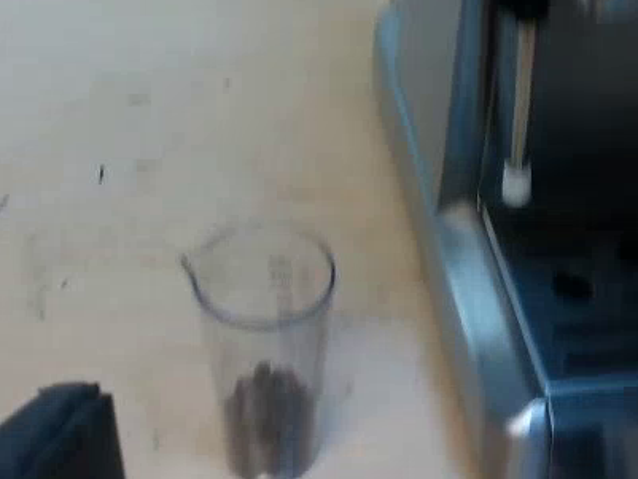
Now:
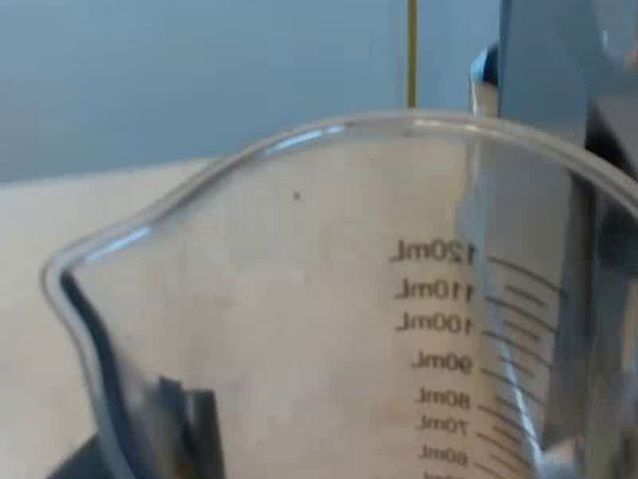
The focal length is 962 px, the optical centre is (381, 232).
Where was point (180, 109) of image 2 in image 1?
out of view
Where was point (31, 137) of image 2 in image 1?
out of view
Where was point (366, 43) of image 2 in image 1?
out of view
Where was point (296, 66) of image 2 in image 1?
out of view
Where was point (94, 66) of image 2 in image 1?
out of view
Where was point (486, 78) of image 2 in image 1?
out of view
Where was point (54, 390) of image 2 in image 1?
out of view
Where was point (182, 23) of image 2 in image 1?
out of view
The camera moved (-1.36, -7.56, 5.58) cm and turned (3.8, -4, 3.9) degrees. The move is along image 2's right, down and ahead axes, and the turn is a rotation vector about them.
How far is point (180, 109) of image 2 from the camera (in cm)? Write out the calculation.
Match in image 1: out of view, so can't triangulate
Estimated depth ≈ 109.4 cm
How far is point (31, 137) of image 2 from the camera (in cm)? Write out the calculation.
Match in image 1: out of view, so can't triangulate
Estimated depth ≈ 109.7 cm
